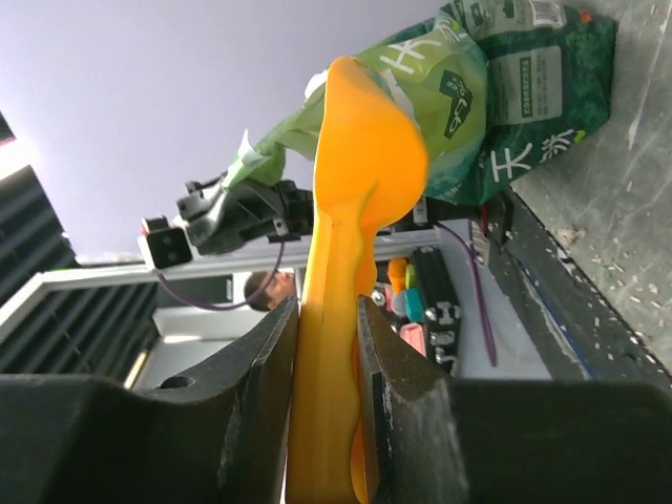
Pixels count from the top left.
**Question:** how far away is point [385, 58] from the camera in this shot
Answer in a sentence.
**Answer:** The estimated depth of point [385, 58] from the camera is 239 millimetres.

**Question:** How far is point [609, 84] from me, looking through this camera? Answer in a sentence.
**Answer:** The photo places point [609, 84] at a depth of 261 millimetres.

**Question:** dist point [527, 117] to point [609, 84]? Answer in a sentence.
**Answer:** The 3D distance between point [527, 117] and point [609, 84] comes to 51 millimetres.

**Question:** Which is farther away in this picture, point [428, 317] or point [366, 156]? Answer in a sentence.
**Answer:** Looking at point [428, 317] and point [366, 156], the one further back is point [428, 317].

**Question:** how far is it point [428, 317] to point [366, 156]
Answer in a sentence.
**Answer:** The vector from point [428, 317] to point [366, 156] has a length of 589 millimetres.

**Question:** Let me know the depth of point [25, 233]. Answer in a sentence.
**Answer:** Point [25, 233] sits 2342 millimetres from the camera.

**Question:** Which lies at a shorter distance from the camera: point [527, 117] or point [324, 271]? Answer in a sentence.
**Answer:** Of point [527, 117] and point [324, 271], nearest the camera position is point [324, 271].

